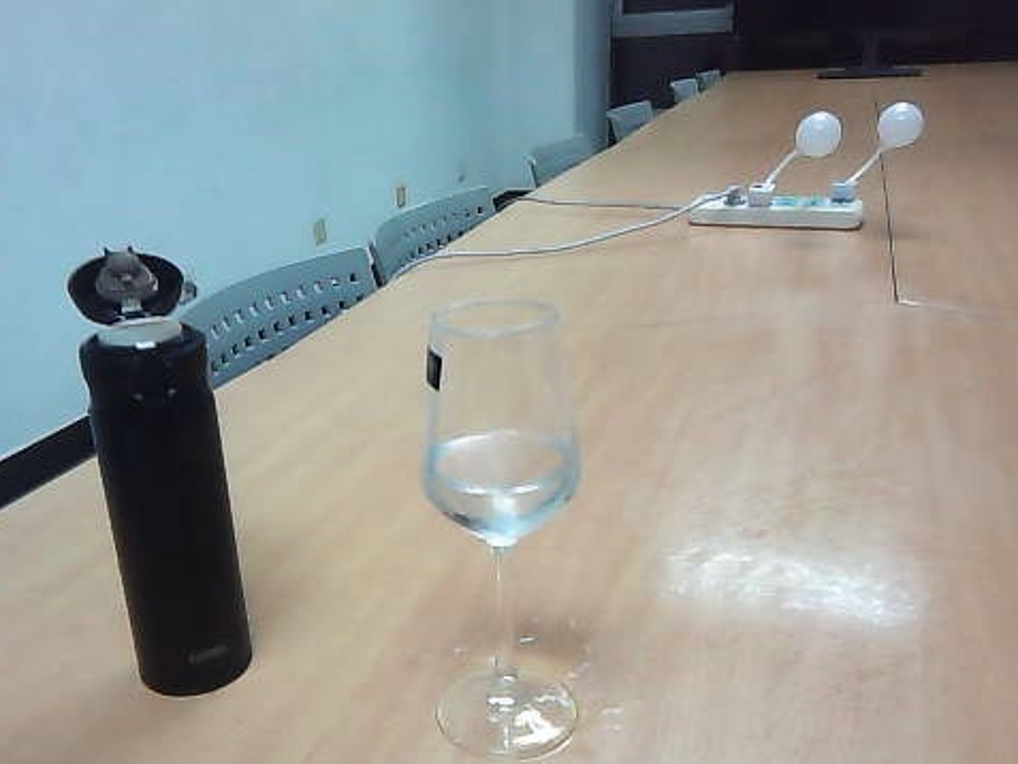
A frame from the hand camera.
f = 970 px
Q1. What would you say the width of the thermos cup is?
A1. 6.4 centimetres

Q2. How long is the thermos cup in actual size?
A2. 25.7 centimetres

